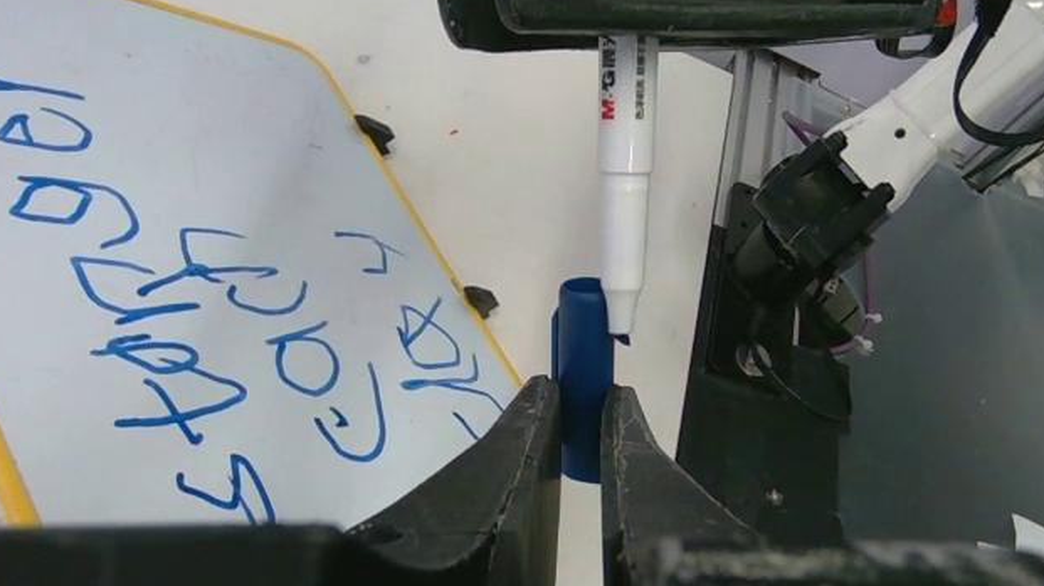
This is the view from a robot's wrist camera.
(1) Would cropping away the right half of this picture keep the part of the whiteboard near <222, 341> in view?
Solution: Yes.
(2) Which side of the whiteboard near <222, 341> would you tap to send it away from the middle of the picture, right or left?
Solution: Right.
